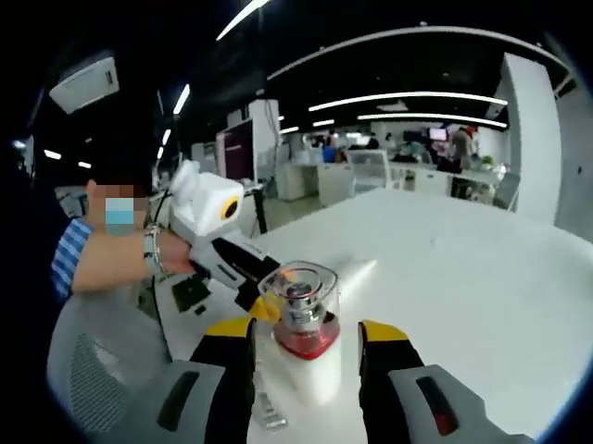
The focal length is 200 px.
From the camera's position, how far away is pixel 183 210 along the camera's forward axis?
170mm

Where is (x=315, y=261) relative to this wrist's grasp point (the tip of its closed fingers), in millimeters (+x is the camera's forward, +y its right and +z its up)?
(308, 6, -13)

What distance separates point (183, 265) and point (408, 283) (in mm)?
363

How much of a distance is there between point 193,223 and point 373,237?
45.4 cm

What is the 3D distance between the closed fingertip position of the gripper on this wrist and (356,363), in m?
0.14

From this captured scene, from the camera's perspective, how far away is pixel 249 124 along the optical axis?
58.4 cm

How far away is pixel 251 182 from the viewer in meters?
0.65

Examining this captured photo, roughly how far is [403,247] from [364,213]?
276 millimetres

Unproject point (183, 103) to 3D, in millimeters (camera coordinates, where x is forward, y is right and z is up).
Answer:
(2384, -2177, 2255)

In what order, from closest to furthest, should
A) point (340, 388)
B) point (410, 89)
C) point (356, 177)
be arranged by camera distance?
point (340, 388), point (356, 177), point (410, 89)

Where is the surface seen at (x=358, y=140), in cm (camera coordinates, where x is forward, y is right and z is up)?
(497.5, 141.3, 255.8)

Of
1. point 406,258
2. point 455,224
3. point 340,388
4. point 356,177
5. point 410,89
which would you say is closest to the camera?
point 340,388

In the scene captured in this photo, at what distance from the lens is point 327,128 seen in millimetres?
5025

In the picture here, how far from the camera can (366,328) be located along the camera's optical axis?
0.301 feet

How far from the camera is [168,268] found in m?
0.20

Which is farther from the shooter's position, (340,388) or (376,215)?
(376,215)

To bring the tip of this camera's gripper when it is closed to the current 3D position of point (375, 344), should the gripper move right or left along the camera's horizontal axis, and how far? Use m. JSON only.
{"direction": "right", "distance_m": 0.020}

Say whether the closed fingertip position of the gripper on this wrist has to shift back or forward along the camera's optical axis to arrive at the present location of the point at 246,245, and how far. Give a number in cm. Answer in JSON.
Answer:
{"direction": "forward", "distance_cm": 11.5}

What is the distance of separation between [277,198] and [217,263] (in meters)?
4.08

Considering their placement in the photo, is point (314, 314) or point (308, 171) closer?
point (314, 314)

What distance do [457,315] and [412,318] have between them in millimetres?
82

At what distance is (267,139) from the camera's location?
12.657 ft

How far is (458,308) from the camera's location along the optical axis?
23.6cm

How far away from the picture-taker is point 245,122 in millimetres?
601

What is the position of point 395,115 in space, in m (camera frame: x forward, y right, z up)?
(4.497, 2.495, 3.318)

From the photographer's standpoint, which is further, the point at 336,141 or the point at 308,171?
the point at 336,141

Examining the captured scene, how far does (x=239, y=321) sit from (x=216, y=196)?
0.404ft
